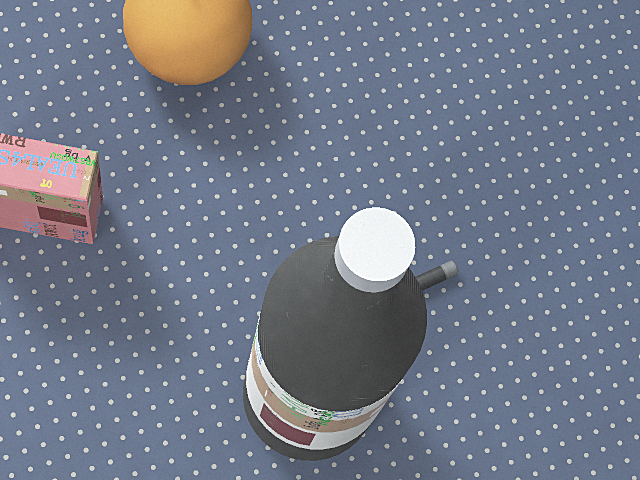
Along the camera's viewing axis, the bottle at <335, 337> is 69.8 centimeters out.
The camera sees the spot at <27, 225> at a depth of 91.6 centimeters.
When the spot at <347, 167> and the spot at <309, 411> are compared by distance to the camera, the closer is the spot at <309, 411>.
The depth of the spot at <450, 82> exceeds that of the spot at <380, 281> by 35.4 centimeters.
